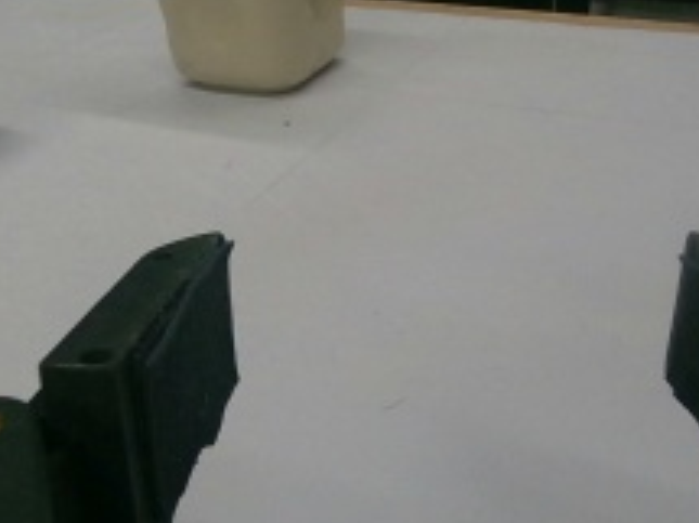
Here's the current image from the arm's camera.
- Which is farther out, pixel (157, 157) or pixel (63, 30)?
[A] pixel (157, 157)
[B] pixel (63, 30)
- [B] pixel (63, 30)
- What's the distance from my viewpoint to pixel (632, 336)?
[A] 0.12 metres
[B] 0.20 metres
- [B] 0.20 metres
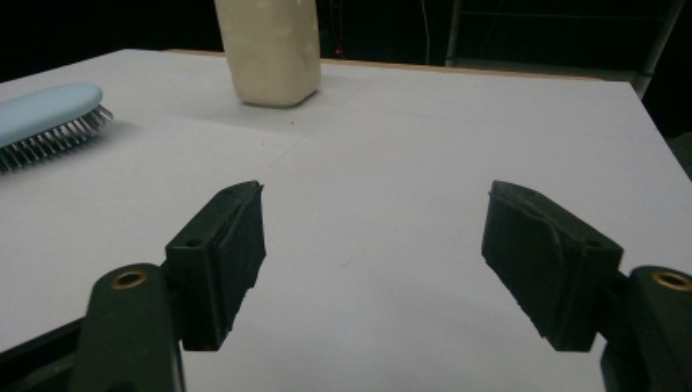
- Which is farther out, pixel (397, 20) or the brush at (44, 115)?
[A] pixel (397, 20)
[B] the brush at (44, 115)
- [A] pixel (397, 20)
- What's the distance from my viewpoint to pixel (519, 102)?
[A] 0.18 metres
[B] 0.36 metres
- [B] 0.36 metres
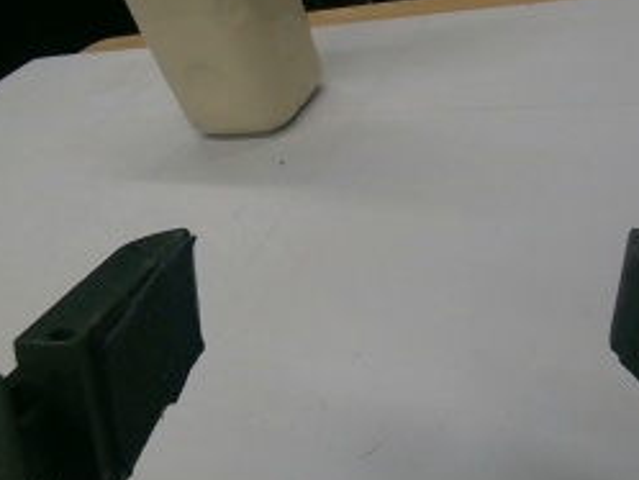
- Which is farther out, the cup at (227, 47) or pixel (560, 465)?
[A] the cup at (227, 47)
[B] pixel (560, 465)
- [A] the cup at (227, 47)
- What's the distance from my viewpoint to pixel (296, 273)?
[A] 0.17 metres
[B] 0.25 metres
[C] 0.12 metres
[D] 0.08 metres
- [B] 0.25 metres
